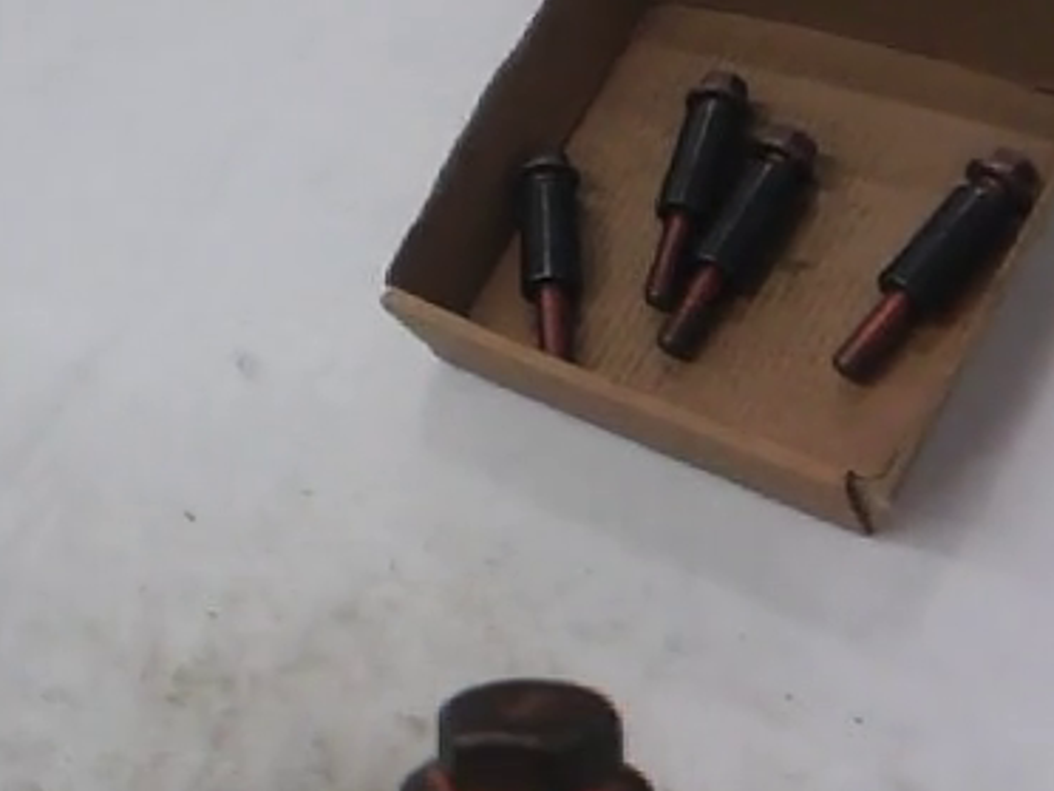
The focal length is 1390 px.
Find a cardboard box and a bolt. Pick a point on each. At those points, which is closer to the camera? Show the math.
Cardboard box: pixel (916, 52), depth ≈ 41.2 cm
Bolt: pixel (987, 208), depth ≈ 37.4 cm
Depths: 37.4 < 41.2
Closer to the camera: bolt
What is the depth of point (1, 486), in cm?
47.9
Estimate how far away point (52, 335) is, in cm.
49.5
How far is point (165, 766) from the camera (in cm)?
42.0
